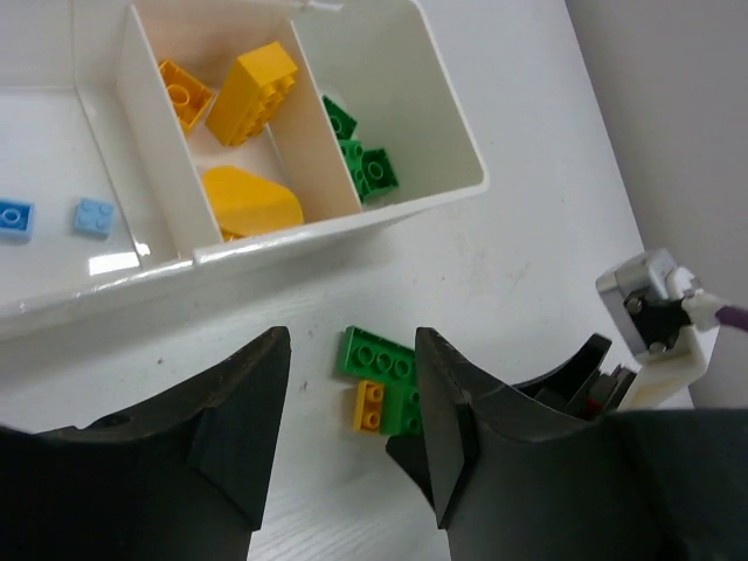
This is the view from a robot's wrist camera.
Q: Versus the yellow studded plastic brick at x=258, y=82, is the tiny pale blue brick at x=95, y=216 further right or further left in the image?
A: Left.
Q: Judging by the image, which way, down or up, should the tiny pale blue brick at x=95, y=216 go to reach the yellow studded plastic brick at x=258, y=82?
A: Up.
